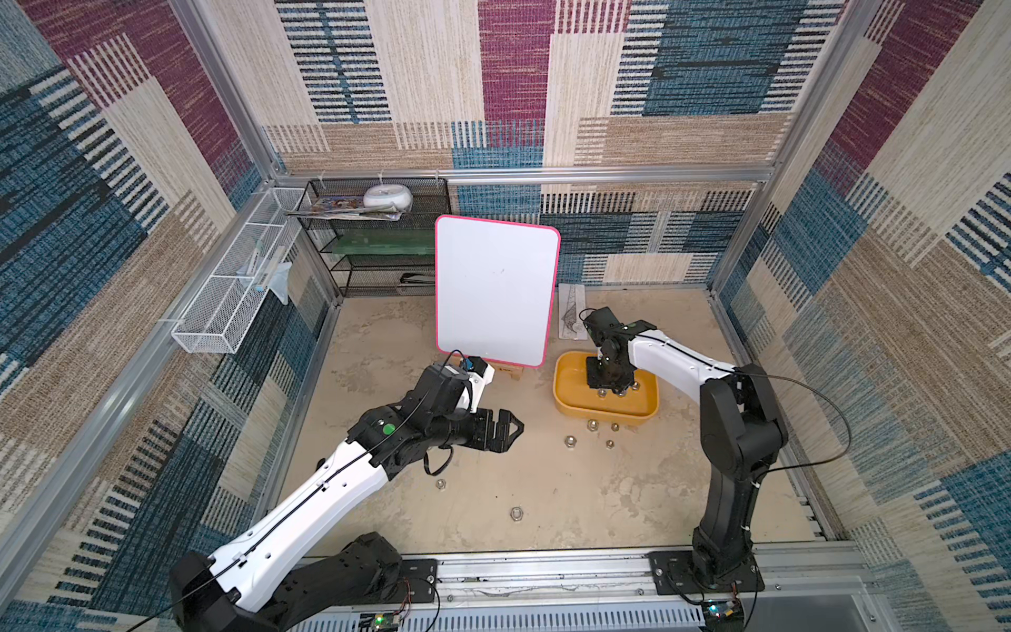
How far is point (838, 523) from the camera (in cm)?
82.8
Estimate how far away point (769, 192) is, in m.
0.98
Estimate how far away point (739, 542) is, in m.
0.64
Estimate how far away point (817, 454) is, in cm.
87.2
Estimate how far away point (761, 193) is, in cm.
99.7
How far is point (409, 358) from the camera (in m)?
1.07
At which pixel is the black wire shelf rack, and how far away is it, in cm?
(376, 235), 108.4 cm
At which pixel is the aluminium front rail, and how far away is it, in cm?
(834, 588), 73.9 cm
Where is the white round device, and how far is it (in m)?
(395, 196), 0.903 m
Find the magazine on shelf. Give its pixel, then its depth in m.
(340, 208), 0.933 m
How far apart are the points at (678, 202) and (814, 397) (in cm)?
56.3
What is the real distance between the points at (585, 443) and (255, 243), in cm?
83.9
